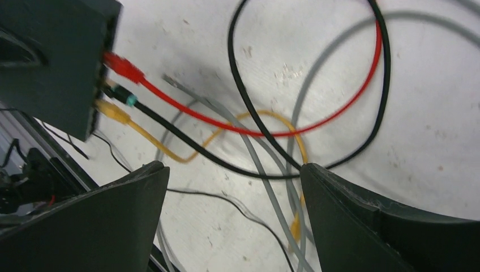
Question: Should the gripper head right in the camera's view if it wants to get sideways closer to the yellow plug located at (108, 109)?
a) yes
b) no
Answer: b) no

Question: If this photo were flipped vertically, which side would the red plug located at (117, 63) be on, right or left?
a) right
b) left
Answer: b) left

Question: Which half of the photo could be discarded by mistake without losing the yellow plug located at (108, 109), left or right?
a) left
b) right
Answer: b) right

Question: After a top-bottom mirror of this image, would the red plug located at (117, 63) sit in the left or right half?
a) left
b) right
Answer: a) left

